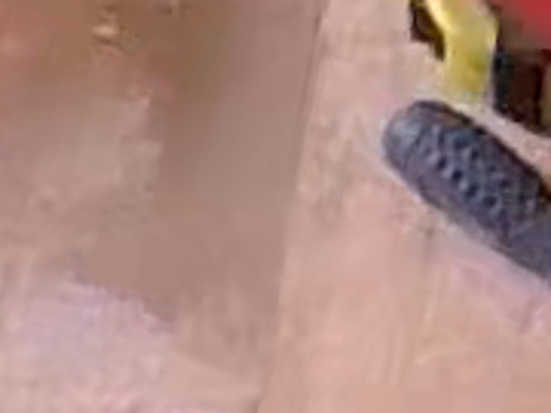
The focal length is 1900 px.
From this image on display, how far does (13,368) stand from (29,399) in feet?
0.109

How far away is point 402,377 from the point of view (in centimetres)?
44.9

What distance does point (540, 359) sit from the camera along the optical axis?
0.444 meters

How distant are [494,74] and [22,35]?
1.488m

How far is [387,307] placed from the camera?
18.05 inches

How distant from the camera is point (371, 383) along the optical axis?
1.473 feet

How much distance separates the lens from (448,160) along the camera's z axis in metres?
0.454

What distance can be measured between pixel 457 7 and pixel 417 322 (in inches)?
3.03

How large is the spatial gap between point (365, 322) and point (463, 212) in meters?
0.037

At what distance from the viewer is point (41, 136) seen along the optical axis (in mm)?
1934

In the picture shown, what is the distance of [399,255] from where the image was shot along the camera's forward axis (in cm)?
46.5

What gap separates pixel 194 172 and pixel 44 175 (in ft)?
0.502

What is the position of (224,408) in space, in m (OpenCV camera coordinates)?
(-0.045, 0.179, 1.685)

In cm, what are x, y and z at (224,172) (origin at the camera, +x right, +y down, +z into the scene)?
(-5.1, -3.4, 191.1)

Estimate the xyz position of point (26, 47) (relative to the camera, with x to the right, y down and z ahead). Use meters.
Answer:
(-0.254, -0.162, 1.929)

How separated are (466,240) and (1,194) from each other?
149.3 centimetres

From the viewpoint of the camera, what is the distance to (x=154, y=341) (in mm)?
1713

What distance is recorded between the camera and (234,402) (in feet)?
5.564
